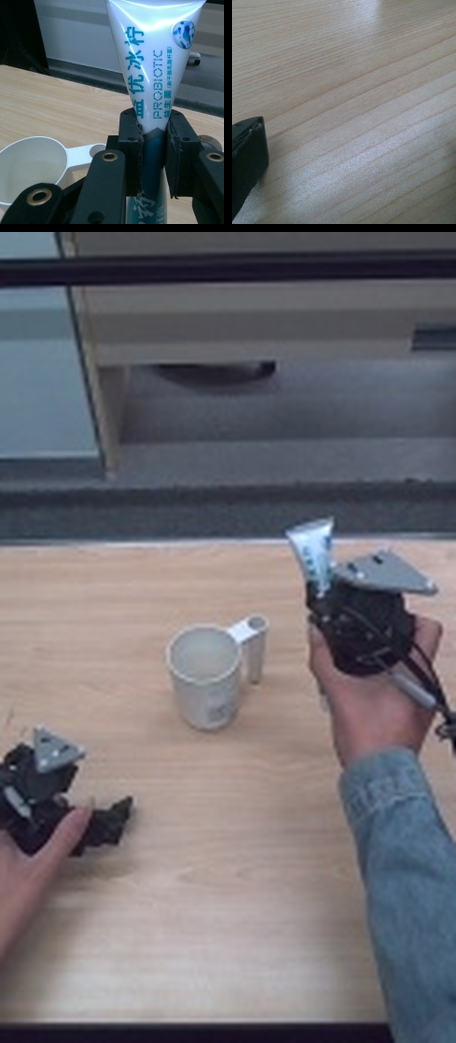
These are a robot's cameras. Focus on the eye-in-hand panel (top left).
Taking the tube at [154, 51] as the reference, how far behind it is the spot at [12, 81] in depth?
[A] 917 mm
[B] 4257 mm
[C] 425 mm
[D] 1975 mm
C
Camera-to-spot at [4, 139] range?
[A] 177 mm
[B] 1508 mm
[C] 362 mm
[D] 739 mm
C
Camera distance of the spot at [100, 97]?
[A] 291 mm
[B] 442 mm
B
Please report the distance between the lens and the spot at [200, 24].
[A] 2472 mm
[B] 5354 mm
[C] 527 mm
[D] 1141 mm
D
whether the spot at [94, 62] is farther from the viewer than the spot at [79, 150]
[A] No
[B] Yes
B
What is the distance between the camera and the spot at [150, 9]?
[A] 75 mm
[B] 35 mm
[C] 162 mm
A
